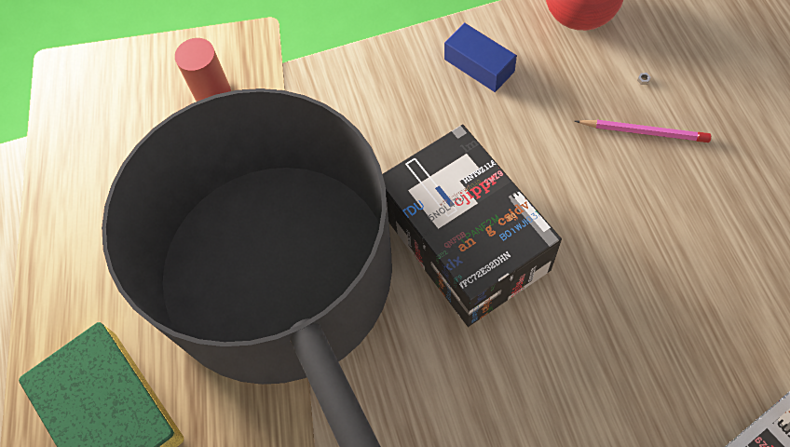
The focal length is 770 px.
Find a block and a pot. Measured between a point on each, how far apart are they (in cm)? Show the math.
Block: pixel (480, 57), depth ~ 69.3 cm
Pot: pixel (257, 241), depth ~ 65.1 cm
Offset across the image ~ 25.3 cm
Depth offset = 69.3 - 65.1 = 4.2 cm
Straight-line distance = sqrt(offset across the image**2 + depth offset**2) = sqrt(25.3**2 + 4.2**2) = 25.6 cm
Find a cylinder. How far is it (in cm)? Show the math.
Location: (201, 68)
Opposite edges: (184, 76), (218, 61)
Size in the image = sqrt((218 - 184)**2 + (76 - 61)**2) = 37 px
Real size ~ 3.2 cm
Depth = focal length * real size / size in the image = 770 * 3.2 / 37 = 66.6 cm
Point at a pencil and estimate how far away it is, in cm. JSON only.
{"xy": [647, 130], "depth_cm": 67.3}
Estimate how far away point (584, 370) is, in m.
0.595
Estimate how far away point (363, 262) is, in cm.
63.8
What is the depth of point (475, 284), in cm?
56.1
